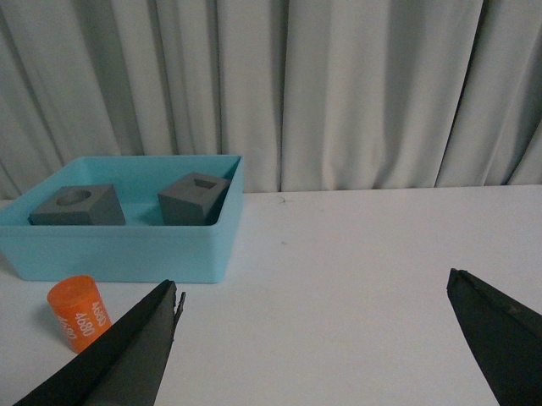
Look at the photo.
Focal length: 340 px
Along the approach vector, what's the offset from the TCP to the orange cylinder at (74, 299)?
1) 10.9 centimetres 2) 17.6 centimetres
2
vertical gripper-frame offset to the orange cylinder at (74, 299)?
1) 18.8 centimetres up 2) 18.8 centimetres down
2
The orange cylinder at (74, 299), relative to the gripper: left side or right side?
1) left 2) right
1
